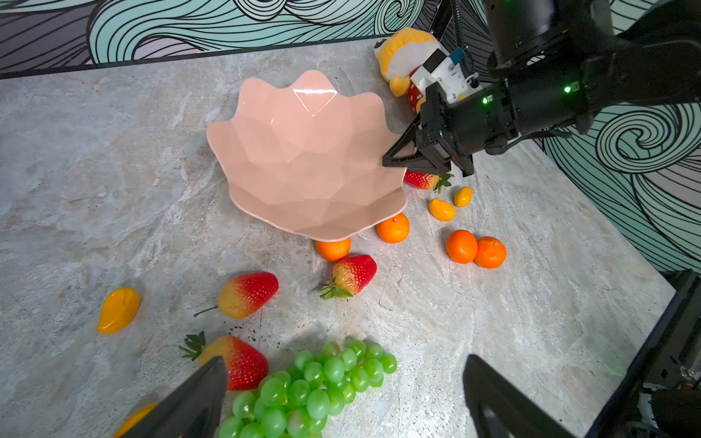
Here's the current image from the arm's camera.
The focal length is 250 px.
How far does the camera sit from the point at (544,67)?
211 mm
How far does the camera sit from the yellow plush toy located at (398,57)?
442 mm
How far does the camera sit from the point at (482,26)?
596 mm
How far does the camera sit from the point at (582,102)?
204 mm
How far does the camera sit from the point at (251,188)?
289 mm
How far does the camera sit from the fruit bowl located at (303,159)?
365 mm
